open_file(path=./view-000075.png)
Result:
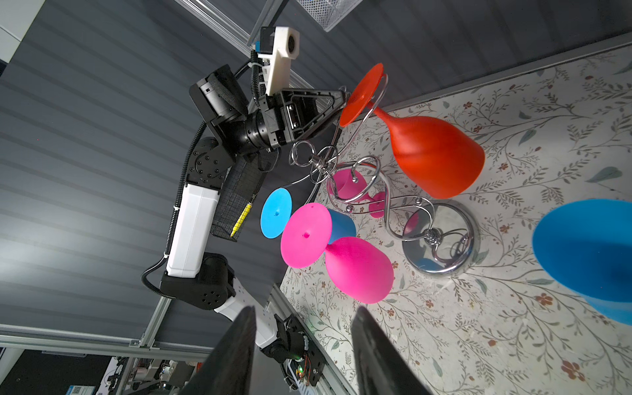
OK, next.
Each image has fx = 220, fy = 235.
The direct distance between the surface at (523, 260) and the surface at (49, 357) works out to 126 cm.
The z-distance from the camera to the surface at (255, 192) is 71 cm.
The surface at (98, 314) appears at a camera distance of 68 cm.
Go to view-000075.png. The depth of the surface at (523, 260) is 34 cm.
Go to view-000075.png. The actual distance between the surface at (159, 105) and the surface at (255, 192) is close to 39 cm.
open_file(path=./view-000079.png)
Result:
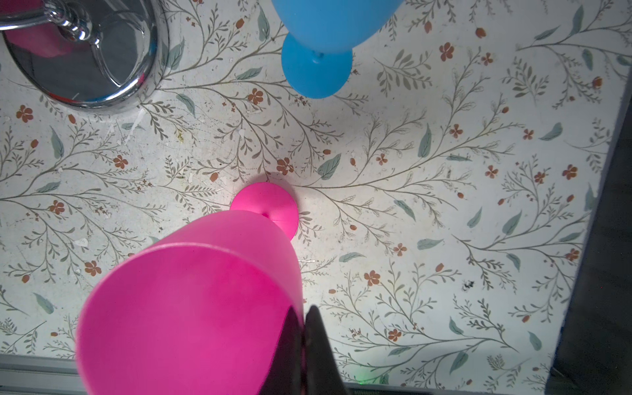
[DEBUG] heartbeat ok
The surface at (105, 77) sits 21 cm from the camera.
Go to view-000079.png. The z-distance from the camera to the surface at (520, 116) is 25 cm.
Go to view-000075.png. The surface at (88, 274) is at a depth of 66 cm.
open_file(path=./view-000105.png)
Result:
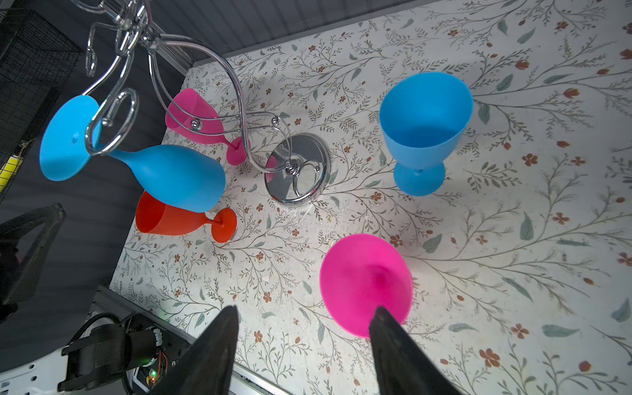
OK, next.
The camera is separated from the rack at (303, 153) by 45 cm.
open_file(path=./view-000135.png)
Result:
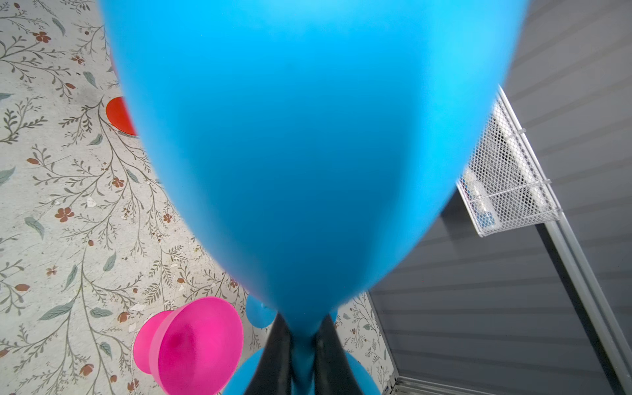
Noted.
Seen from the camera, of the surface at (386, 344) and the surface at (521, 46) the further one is the surface at (386, 344).
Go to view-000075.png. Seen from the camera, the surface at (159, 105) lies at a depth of 70 cm.
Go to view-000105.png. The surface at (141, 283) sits 57 cm from the camera.
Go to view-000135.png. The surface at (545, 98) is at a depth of 41 cm.
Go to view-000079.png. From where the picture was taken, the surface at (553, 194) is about 26 cm away.
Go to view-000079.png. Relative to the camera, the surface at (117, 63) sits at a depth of 21 cm.
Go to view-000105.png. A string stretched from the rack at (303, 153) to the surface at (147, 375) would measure 55 cm.
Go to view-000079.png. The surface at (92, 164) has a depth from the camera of 24 cm.
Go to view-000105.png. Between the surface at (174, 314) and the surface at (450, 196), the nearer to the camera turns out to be the surface at (450, 196).
